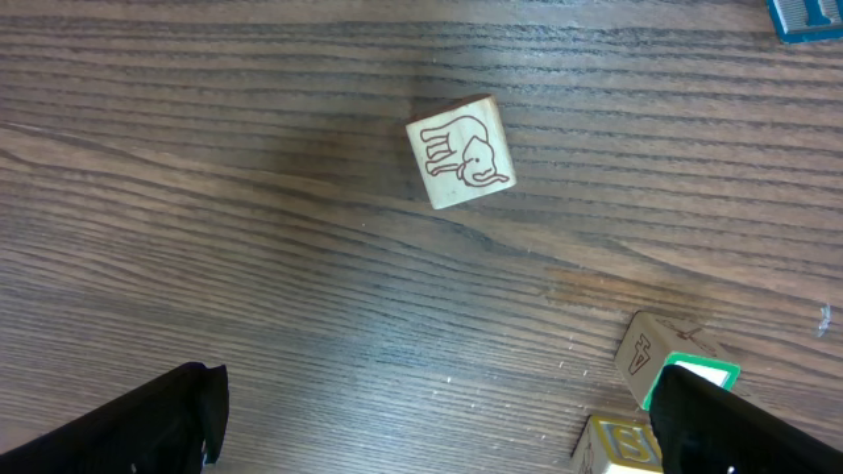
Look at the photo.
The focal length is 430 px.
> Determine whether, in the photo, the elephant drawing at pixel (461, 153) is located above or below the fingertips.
above
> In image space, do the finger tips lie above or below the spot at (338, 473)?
above
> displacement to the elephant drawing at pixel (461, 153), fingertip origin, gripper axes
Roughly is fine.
right by 0.01 meters, up by 0.04 meters and forward by 0.07 meters
